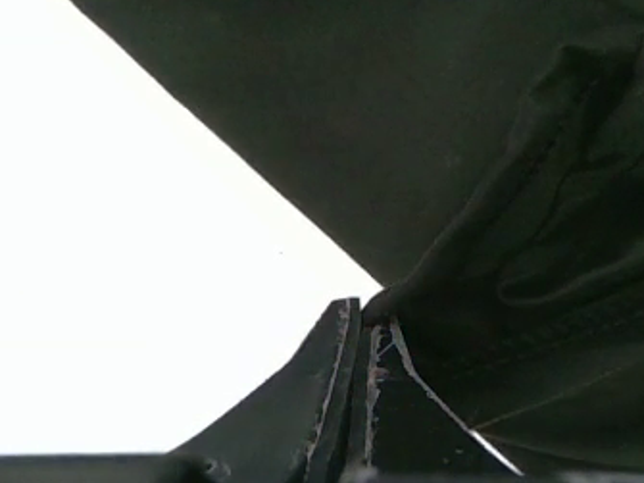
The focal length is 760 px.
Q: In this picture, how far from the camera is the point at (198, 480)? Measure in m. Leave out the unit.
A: 0.040
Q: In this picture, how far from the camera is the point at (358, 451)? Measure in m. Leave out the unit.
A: 0.081
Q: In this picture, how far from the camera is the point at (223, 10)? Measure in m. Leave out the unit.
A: 0.219
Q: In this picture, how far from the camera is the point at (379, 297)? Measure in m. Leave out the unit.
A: 0.188
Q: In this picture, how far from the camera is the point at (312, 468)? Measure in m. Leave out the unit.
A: 0.076
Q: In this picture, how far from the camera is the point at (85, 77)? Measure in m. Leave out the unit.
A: 0.240
